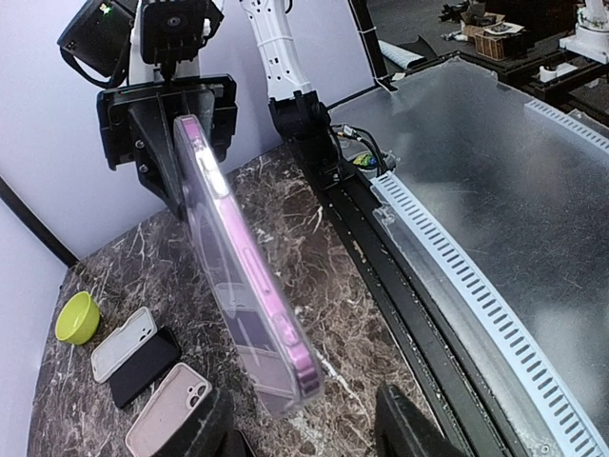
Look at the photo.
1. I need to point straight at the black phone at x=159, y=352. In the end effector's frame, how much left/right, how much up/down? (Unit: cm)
Go 20.7 cm left and 25.4 cm down.
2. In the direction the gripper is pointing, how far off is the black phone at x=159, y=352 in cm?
Approximately 25.7 cm.
